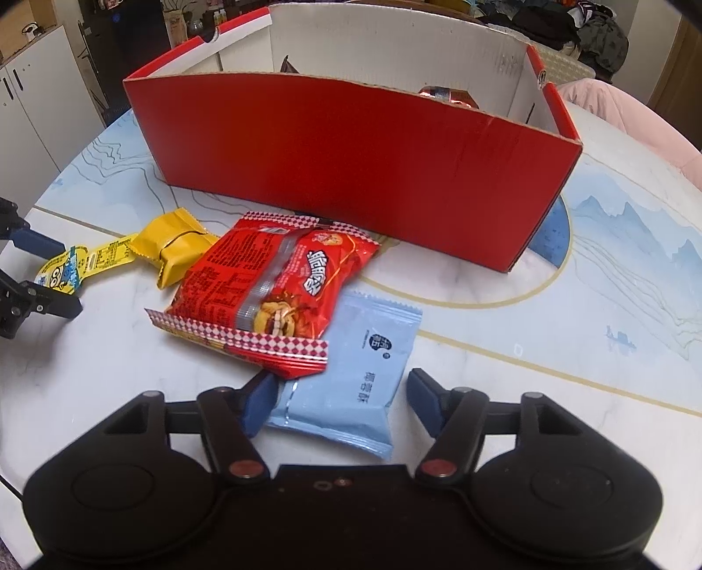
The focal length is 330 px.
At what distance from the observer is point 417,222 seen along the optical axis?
19.1cm

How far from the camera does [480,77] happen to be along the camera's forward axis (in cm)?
25.5

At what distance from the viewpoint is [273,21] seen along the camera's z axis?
0.854 ft

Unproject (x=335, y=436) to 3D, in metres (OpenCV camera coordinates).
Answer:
(-0.004, 0.057, 0.127)

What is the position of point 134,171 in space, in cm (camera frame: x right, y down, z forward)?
(-21.1, -12.7, 26.0)

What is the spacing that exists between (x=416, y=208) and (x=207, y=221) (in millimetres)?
148

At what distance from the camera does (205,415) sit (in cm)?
7.7

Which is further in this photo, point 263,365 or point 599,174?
point 599,174

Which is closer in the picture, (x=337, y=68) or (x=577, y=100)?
(x=337, y=68)

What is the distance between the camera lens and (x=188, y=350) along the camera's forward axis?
0.571ft

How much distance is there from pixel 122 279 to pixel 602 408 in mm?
341

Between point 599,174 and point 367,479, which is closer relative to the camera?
point 367,479

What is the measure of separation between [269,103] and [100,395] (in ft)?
0.650

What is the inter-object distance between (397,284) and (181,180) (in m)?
0.192

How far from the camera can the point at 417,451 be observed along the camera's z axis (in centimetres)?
14.9

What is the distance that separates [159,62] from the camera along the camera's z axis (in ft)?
0.552

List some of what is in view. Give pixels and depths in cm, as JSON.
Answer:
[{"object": "red snack bag", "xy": [272, 290], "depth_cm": 15.3}, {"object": "red box", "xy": [351, 167], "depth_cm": 16.9}, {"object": "pale blue sachet", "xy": [355, 386], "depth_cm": 14.5}, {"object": "yellow wrapper", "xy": [175, 246], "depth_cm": 18.7}]

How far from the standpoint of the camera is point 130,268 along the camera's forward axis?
202mm
